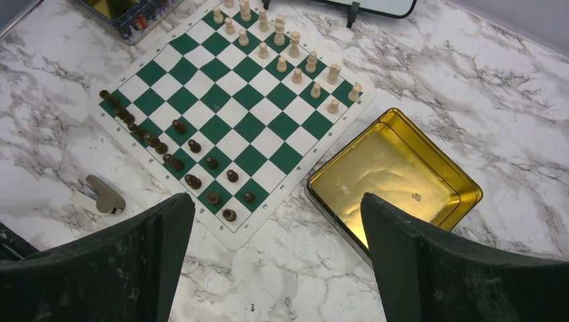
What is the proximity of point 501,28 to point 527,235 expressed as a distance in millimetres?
362

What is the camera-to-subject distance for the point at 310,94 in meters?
0.467

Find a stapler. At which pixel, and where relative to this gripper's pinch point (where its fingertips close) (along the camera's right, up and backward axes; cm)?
(100, 194), offset (-24.5, -2.4, -24.1)

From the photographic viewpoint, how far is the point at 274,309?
0.382 m

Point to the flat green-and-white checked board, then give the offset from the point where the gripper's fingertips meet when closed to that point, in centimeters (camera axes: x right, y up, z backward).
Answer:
[228, 107], offset (-8.5, 10.5, -30.8)

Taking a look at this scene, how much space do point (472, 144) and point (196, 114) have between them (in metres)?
0.434

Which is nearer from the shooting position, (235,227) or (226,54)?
(235,227)

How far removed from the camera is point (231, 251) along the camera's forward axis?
1.313 feet

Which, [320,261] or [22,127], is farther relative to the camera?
[22,127]

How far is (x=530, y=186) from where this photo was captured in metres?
0.437

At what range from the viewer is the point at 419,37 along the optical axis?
0.506m

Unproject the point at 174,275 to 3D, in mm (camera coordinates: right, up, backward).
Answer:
(-48, -49, -125)

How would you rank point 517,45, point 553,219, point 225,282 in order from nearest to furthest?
point 225,282 → point 553,219 → point 517,45

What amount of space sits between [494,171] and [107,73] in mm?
632

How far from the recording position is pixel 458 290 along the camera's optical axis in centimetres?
6.5

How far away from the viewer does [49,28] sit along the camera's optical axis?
492mm

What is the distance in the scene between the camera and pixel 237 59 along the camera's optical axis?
0.482m

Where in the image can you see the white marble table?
(510, 121)

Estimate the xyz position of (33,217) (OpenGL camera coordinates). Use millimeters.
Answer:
(-357, -77, -406)

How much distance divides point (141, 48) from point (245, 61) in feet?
0.582
